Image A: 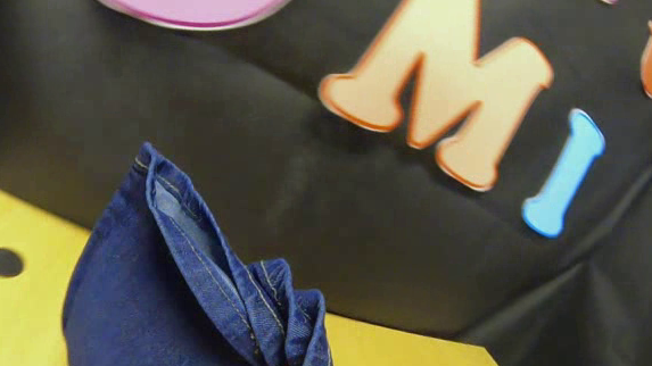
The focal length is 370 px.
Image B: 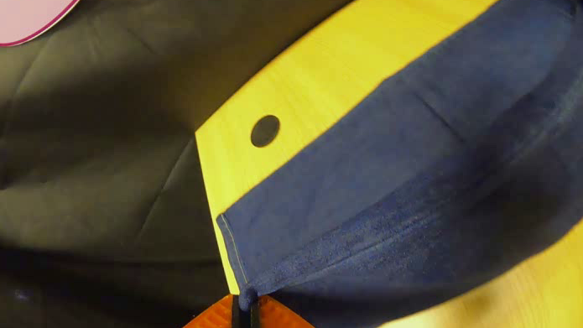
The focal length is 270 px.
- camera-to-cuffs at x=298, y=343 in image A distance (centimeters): 12.7
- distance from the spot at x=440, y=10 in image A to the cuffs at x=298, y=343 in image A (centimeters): 43.0
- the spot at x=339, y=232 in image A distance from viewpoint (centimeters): 48.7
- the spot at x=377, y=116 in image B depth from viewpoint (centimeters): 24.8
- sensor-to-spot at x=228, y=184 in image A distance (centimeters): 43.2
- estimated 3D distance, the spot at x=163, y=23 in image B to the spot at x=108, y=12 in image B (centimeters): 7.8
